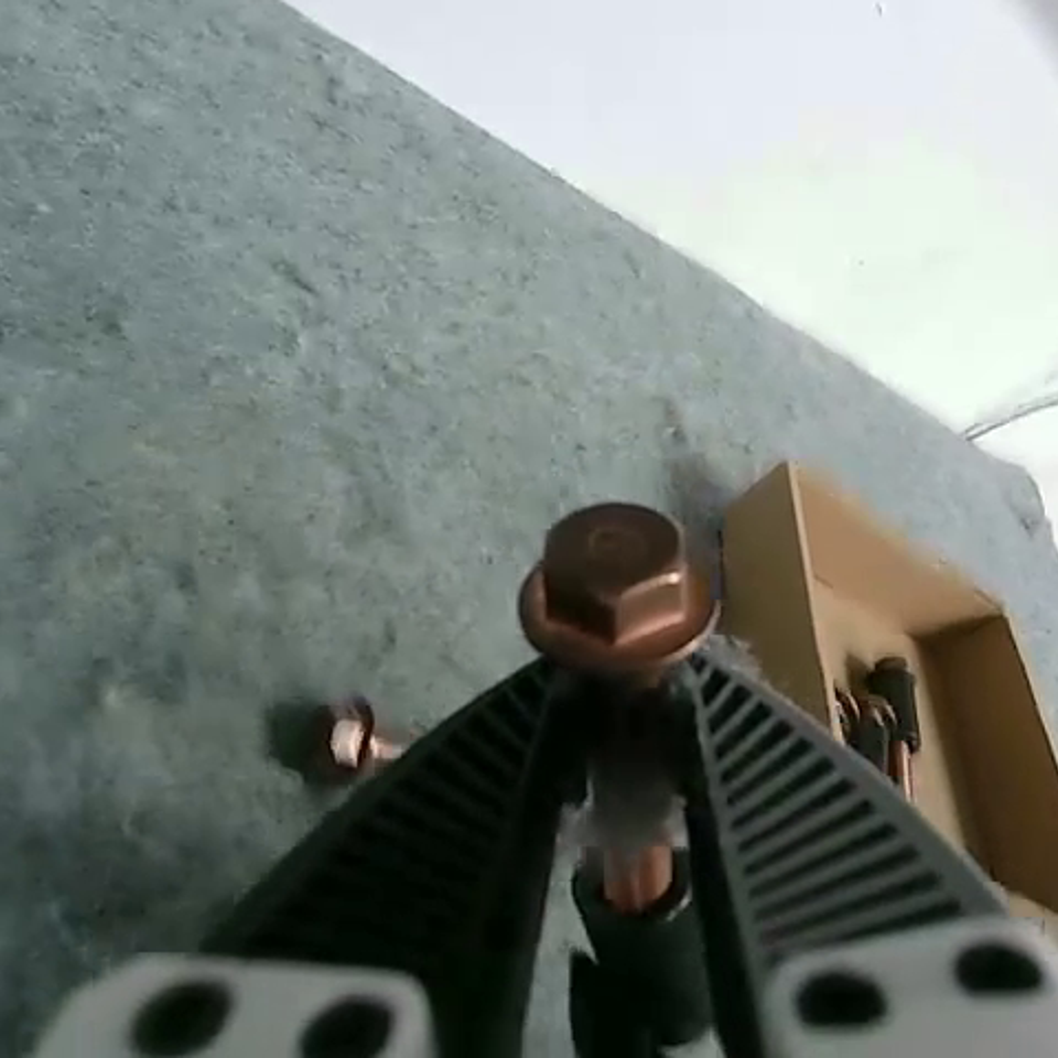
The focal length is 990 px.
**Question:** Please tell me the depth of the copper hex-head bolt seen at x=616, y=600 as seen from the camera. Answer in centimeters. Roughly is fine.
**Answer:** approximately 10cm

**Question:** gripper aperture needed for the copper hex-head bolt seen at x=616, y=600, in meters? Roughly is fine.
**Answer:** approximately 0.02m

